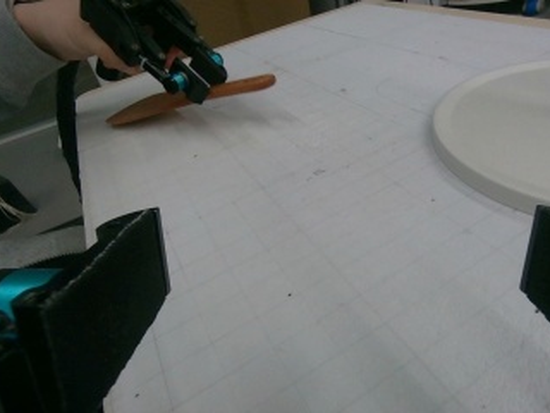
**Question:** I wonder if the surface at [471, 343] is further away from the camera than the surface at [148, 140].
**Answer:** no

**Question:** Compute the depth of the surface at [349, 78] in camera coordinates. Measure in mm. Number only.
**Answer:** 397

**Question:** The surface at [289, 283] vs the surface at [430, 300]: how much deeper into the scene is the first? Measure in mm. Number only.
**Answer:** 29

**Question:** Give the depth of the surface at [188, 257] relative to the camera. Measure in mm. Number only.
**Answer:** 228

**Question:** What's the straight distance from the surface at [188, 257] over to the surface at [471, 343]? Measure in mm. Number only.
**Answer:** 157

